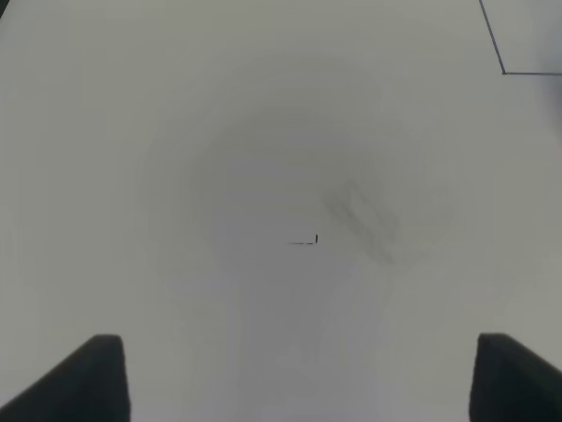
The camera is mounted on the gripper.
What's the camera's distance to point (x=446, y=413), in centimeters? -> Approximately 34.2 cm.
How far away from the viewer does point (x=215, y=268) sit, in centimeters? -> The camera is 39.6 cm from point (x=215, y=268).
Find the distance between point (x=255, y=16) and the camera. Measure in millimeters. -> Maybe 551 mm.
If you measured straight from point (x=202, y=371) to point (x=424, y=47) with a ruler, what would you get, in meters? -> roughly 0.352 m
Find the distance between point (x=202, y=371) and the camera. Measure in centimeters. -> The depth is 35.6 cm.
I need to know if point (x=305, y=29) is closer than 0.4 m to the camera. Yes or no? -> No.
